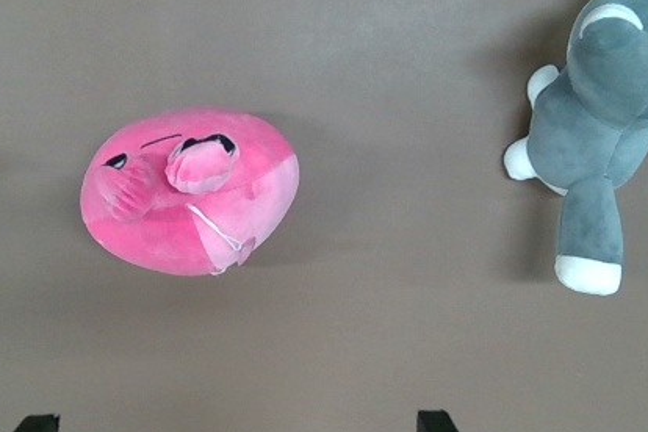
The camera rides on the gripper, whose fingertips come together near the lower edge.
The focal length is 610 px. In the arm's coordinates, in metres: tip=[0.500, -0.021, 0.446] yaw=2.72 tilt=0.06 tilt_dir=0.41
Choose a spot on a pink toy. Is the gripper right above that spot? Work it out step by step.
Pink toy: pixel (187, 188)
Going straight down, the gripper lands at: (278, 206)
Error right in the picture ≈ -0.061 m
Error up in the picture ≈ 0.029 m
Picture right, in the arm's axes = (cos(yaw), sin(yaw)) = (cos(2.72), sin(2.72)) = (-0.912, 0.409)
Picture up, in the arm's axes = (-sin(yaw), cos(yaw)) = (-0.409, -0.912)
Move = error right · picture right + error up · picture up = -0.061 · (-0.912, 0.409) + 0.029 · (-0.409, -0.912) = (0.044, -0.051) m
Goal = tip + move = (0.500, -0.021) + (0.044, -0.051) = (0.544, -0.072) m
Length of the move = √(0.044² + (-0.051)²) = 0.067 m
Lined up (within 0.02 m)? 0.067 ≥ 0.02, so no
